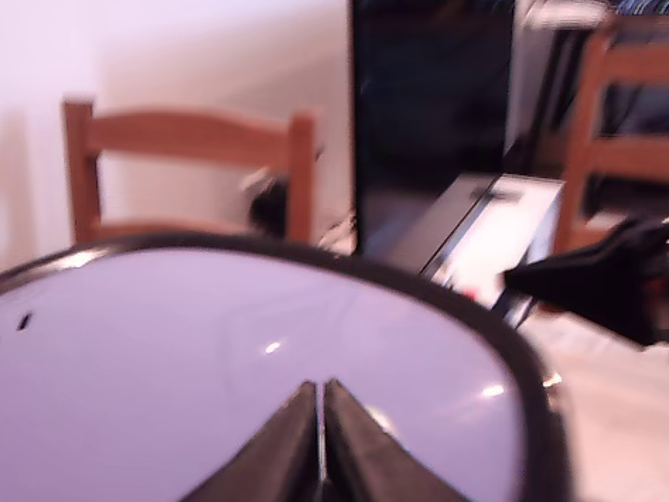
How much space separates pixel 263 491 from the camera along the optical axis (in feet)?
0.28

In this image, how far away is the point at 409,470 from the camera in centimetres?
9.4

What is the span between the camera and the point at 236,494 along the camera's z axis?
86 mm

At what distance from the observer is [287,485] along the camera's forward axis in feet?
0.29

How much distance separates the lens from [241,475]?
91 millimetres

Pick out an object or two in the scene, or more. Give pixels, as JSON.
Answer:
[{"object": "glossy lid", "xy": [190, 381]}]

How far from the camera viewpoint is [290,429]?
107mm
